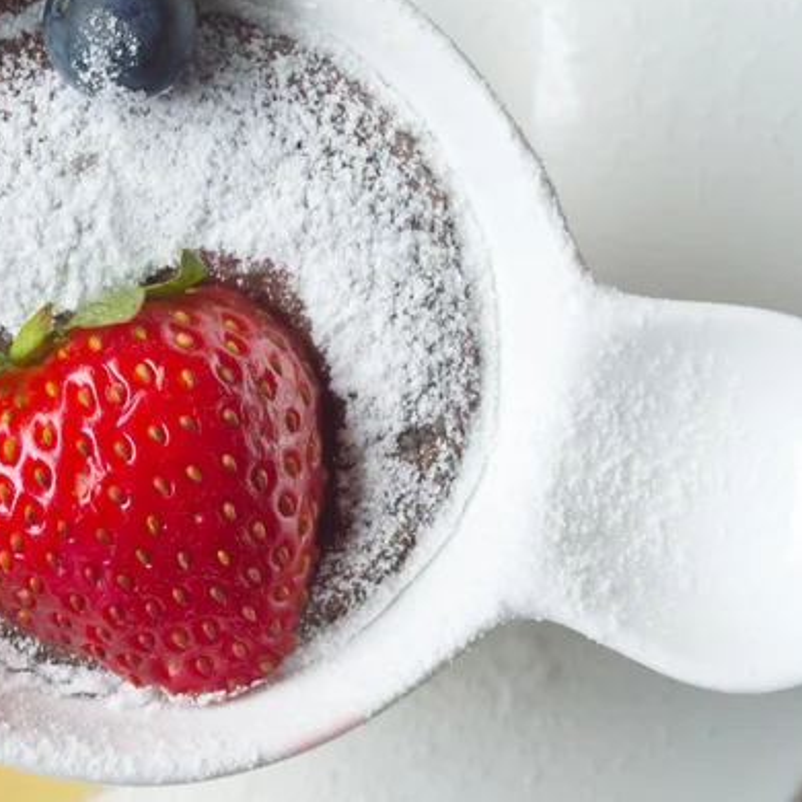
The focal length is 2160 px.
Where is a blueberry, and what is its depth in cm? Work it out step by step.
Location: (120, 19)
Edges: (46, 5), (194, 35)
Apparent span = √((194 − 46)² + (35 − 5)²) = 151 px
Actual span ≈ 1.4 cm
Distance from the camera = focal length × actual span ÷ apparent span = 2160 × 1.4 ÷ 151 = 20.0 cm
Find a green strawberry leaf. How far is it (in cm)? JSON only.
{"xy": [110, 309], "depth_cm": 20.5}
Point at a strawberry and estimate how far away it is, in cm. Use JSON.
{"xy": [136, 484], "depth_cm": 20.3}
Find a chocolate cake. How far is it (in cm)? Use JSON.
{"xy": [112, 216], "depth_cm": 21.5}
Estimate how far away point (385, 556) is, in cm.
22.2
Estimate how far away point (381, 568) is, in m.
0.223
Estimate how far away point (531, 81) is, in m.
0.252
